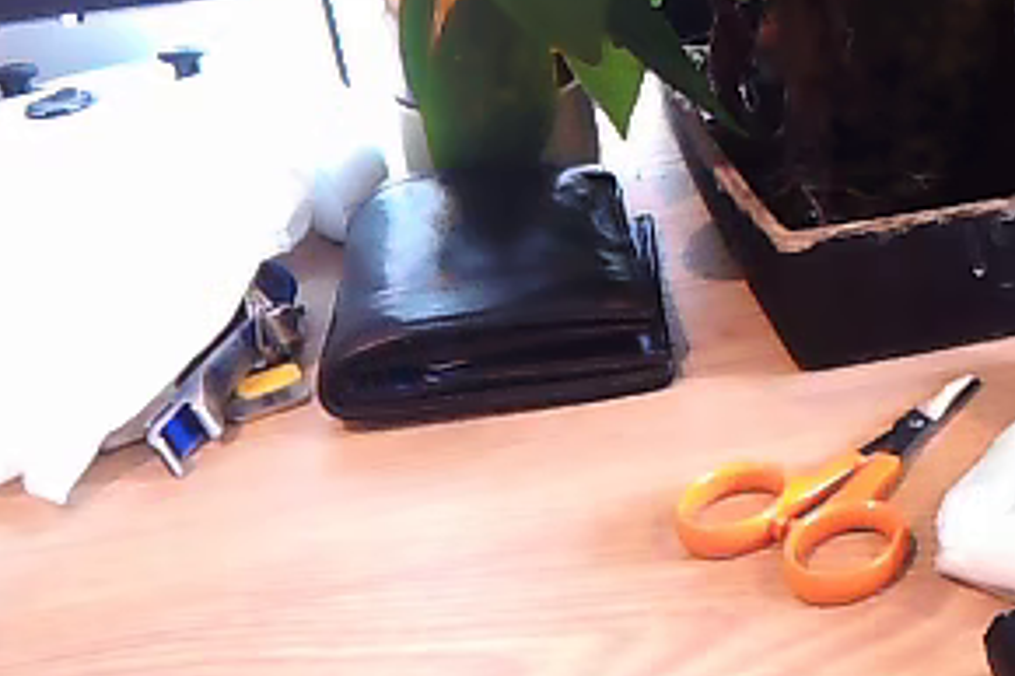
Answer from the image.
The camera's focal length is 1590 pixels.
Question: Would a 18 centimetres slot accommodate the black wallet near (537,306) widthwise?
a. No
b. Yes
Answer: b. Yes

